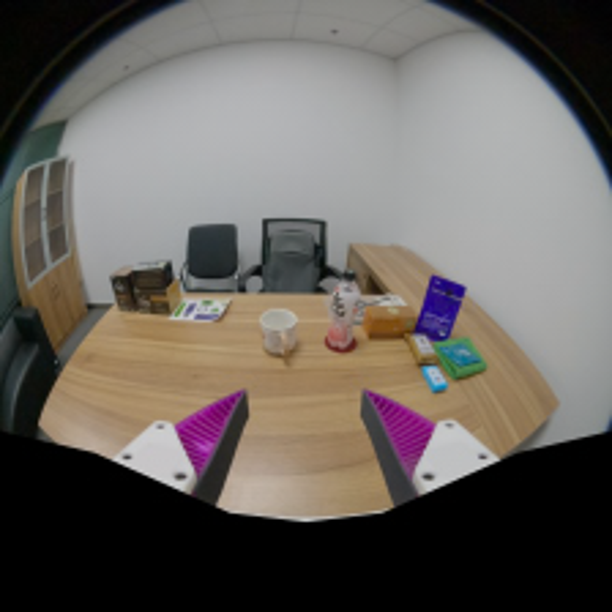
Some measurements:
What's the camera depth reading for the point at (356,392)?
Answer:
0.50m
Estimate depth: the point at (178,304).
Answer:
0.76m
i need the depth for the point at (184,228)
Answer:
1.67m
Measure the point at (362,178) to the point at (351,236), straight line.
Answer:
0.49m
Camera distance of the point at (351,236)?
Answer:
1.88m
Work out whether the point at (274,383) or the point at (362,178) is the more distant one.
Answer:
the point at (362,178)
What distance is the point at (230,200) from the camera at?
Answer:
1.63m
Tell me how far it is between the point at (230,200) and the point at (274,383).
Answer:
1.57m
